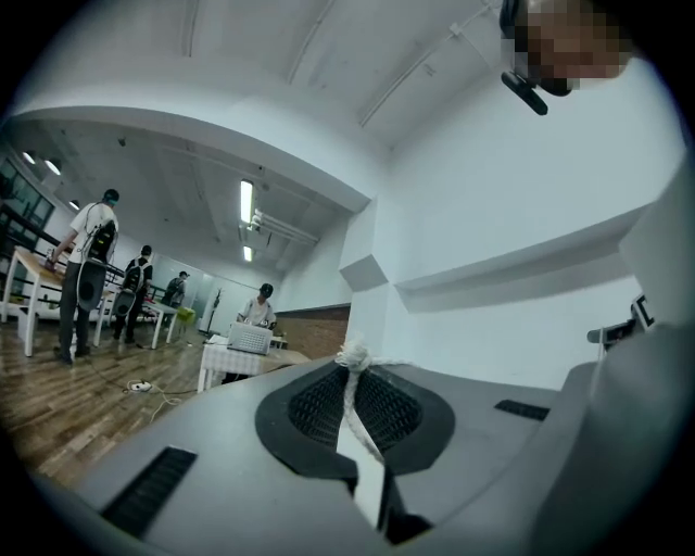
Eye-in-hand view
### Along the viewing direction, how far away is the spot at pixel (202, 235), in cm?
491.2

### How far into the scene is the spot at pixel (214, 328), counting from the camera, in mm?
4706

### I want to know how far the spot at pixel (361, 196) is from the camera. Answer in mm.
1215

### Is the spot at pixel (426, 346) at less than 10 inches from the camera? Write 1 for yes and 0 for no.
0

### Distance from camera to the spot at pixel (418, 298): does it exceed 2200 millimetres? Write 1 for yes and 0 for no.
0

